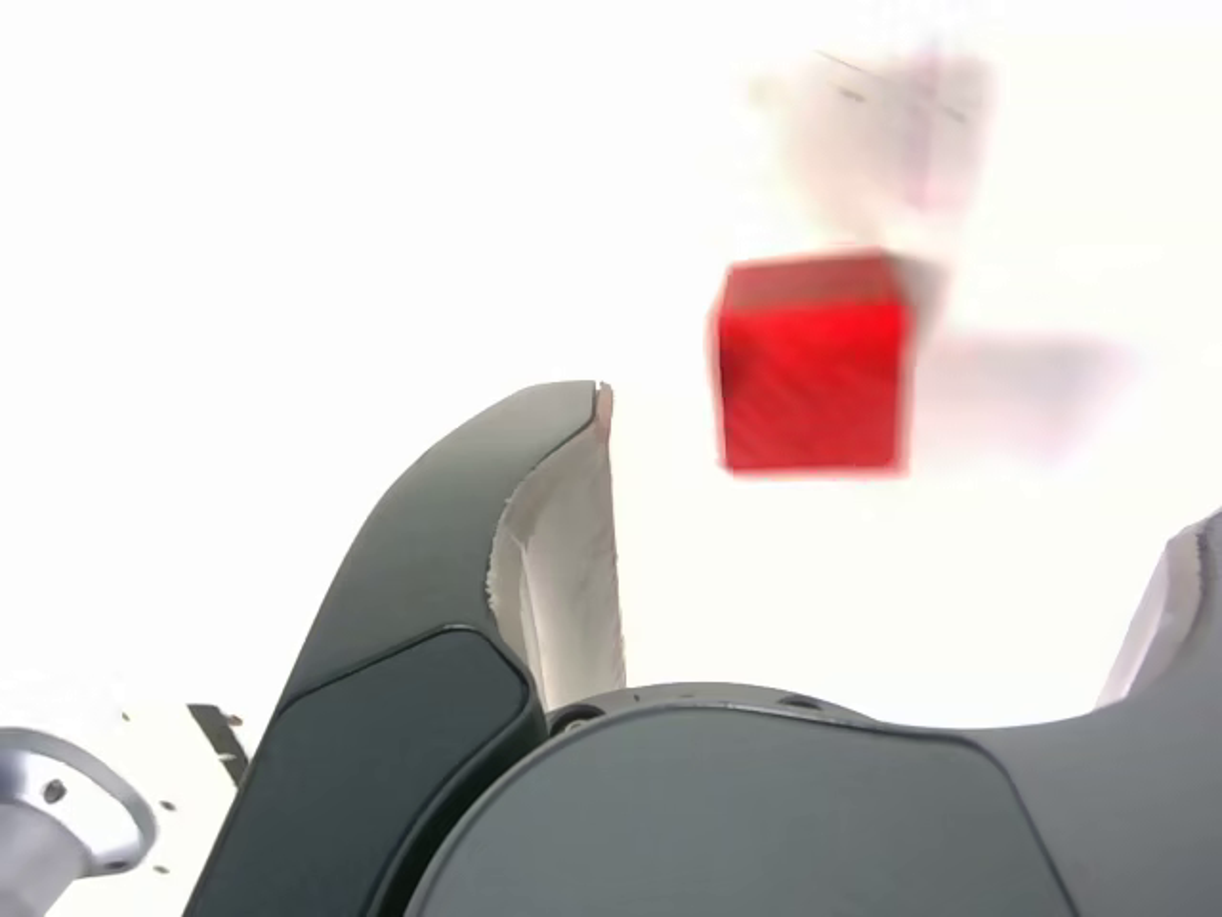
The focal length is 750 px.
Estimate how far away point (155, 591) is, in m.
0.303
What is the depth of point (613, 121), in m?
0.181
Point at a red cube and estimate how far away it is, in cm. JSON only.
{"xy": [814, 363], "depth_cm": 16.1}
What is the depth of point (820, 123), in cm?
17.2
